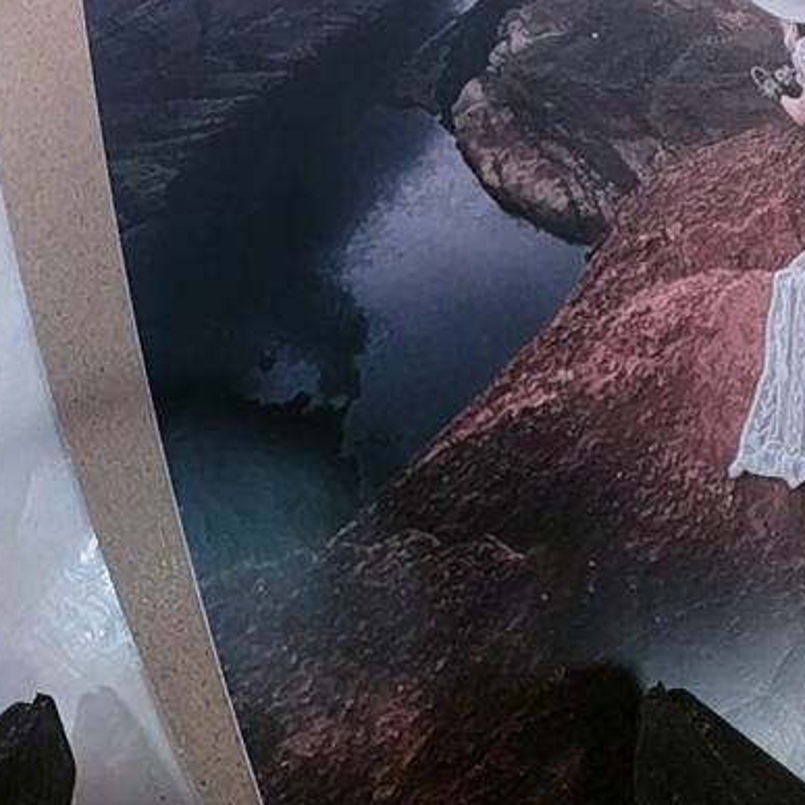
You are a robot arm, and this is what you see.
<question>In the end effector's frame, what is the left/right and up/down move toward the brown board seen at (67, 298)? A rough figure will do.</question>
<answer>You'd move 2 inches to the left and 2 inches up.</answer>
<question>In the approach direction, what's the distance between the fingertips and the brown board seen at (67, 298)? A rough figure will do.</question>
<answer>2 inches forward.</answer>
